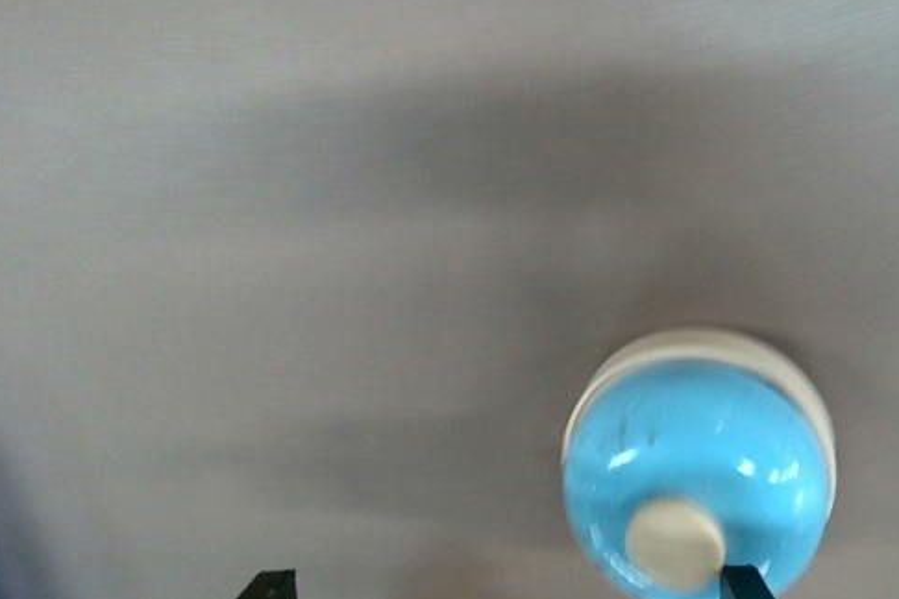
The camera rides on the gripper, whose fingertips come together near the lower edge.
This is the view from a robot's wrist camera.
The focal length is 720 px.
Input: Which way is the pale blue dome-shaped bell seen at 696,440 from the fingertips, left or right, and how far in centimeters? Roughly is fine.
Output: right: 4
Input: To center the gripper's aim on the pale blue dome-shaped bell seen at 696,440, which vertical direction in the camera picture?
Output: up
